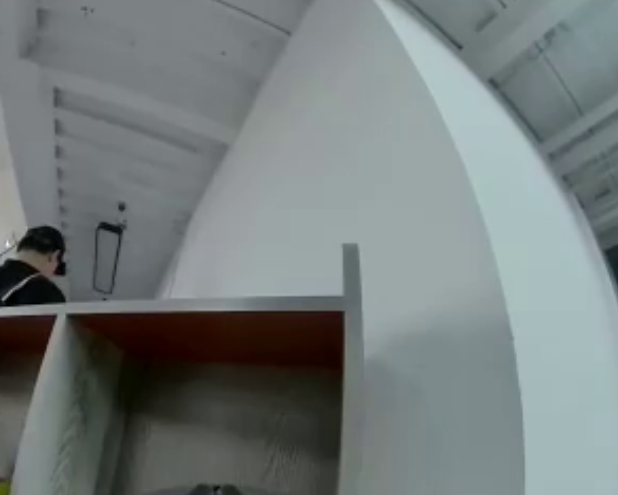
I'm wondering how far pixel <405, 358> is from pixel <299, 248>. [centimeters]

About 34.6 centimeters apart.

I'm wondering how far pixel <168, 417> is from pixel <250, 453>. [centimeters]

About 10.3 centimeters apart.

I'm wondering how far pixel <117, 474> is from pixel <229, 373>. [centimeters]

About 17.7 centimeters apart.

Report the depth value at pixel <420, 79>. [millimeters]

Roughly 489 millimeters from the viewpoint.

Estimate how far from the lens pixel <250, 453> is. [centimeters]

About 26.1 centimeters.

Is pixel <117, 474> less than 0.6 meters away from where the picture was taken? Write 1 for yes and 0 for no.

1

